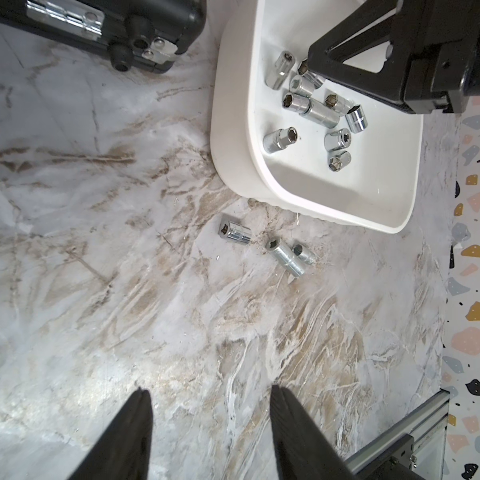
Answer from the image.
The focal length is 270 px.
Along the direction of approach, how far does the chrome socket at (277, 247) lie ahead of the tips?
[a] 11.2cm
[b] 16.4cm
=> [b]
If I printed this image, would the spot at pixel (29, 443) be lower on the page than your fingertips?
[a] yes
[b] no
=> [a]
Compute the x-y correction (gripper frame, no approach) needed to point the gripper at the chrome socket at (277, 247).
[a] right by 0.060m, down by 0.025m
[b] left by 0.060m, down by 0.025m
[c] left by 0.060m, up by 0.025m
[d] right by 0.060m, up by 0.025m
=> [a]
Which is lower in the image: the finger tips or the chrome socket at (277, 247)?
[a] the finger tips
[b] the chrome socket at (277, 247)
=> [a]
